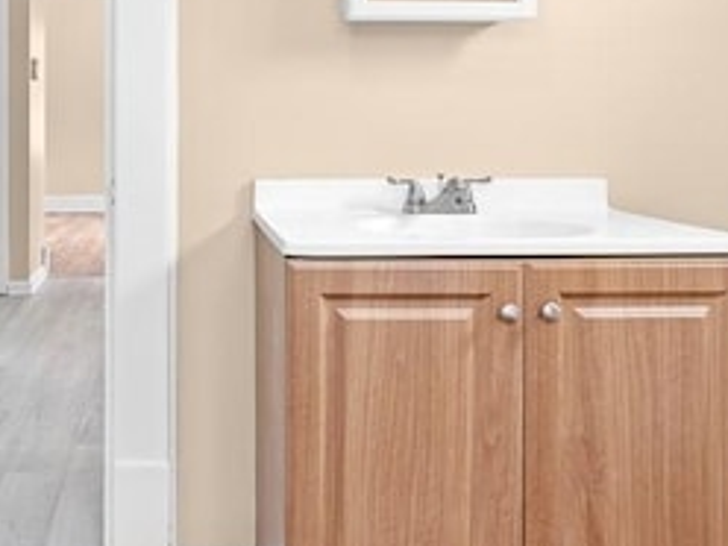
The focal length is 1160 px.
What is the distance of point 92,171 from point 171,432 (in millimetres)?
8368

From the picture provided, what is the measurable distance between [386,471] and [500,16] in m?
1.04

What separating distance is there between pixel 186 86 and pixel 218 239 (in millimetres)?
338

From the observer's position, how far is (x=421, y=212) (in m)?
2.42

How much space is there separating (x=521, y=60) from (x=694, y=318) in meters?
0.81

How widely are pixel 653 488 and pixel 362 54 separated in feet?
3.48

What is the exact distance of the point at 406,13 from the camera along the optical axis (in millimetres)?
2419

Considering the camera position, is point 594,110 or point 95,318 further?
point 95,318

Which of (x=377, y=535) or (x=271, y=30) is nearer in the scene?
(x=377, y=535)

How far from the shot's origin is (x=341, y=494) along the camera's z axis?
1.90m

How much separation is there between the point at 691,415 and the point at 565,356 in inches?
8.6

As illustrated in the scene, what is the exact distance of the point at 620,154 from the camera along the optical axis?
2.63 metres

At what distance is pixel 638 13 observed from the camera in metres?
2.60

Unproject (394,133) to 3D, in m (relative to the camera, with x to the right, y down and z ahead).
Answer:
(0.06, -0.30, 2.54)

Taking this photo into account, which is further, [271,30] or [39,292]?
[39,292]

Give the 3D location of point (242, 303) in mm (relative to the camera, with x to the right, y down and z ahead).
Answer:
(-266, 66, 2532)

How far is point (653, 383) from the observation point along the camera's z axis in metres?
1.97

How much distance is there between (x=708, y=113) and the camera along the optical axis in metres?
2.65

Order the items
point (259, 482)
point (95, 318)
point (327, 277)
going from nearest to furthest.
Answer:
point (327, 277)
point (259, 482)
point (95, 318)

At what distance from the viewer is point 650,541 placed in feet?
6.53

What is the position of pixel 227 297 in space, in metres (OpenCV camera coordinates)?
(-0.30, 0.05, 2.53)

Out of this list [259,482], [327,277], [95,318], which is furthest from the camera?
[95,318]

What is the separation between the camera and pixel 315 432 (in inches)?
74.1
